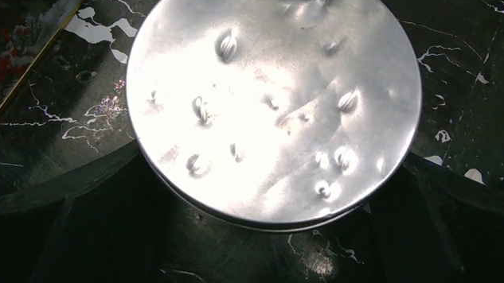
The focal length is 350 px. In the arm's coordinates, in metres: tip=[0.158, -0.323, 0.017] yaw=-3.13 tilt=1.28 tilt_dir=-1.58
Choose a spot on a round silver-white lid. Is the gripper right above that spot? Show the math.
Round silver-white lid: at (275, 92)
Spot straight below the gripper: (267, 136)
Offset right in the picture ≈ 0.001 m
Offset up in the picture ≈ -0.006 m (as if seen from straight overhead; perspective puts the point's pixel above the landing spot)
Picture right, in the arm's axes = (cos(yaw), sin(yaw)) = (cos(-3.13), sin(-3.13)) = (-1.000, -0.012)
Picture up, in the arm's axes = (-sin(yaw), cos(yaw)) = (0.012, -1.000)
Move = offset right × picture right + offset up × picture up = 0.001 × (-1.000, -0.012) + (-0.006) × (0.012, -1.000) = (-0.001, 0.006) m
Goal = tip + move = (0.158, -0.323) + (-0.001, 0.006) = (0.157, -0.317) m
Distance to move = √((-0.001)² + 0.006²) = 0.006 m
Lined up (within 0.02 m)? 0.006 < 0.02, so yes
